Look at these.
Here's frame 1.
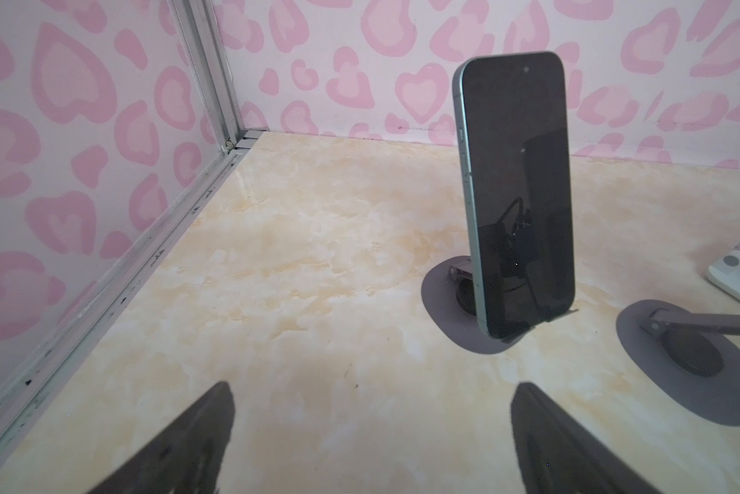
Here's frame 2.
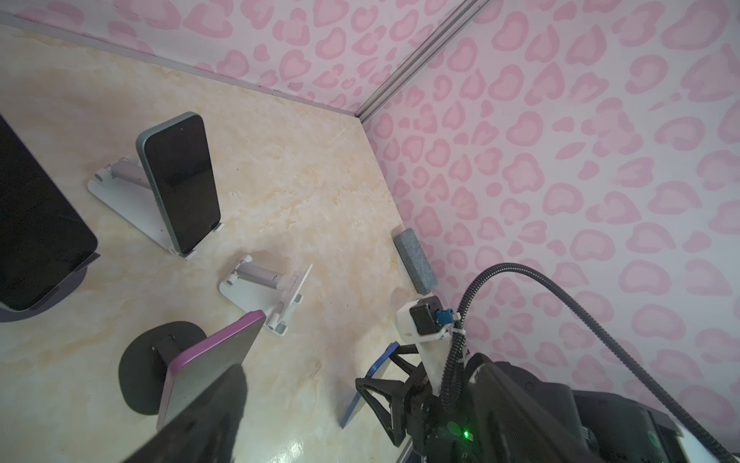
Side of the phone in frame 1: right.
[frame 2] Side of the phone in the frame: left.
